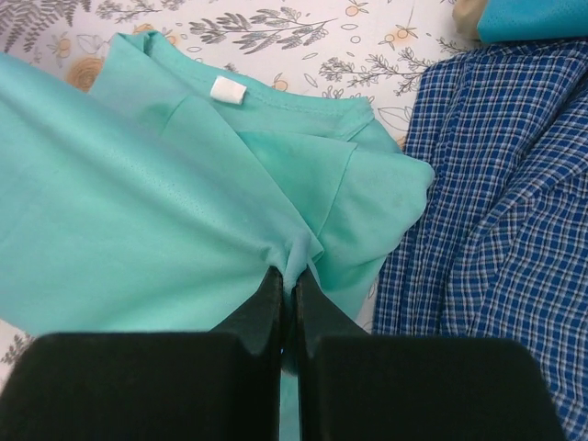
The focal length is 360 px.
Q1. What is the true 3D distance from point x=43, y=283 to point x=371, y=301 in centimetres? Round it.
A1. 18 cm

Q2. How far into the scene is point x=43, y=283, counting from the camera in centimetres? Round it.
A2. 19 cm

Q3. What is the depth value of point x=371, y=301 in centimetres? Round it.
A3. 22 cm

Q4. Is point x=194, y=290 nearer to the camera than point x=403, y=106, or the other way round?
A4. point x=194, y=290

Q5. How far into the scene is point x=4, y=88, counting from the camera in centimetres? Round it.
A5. 16 cm

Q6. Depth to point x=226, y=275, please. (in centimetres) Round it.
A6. 16 cm

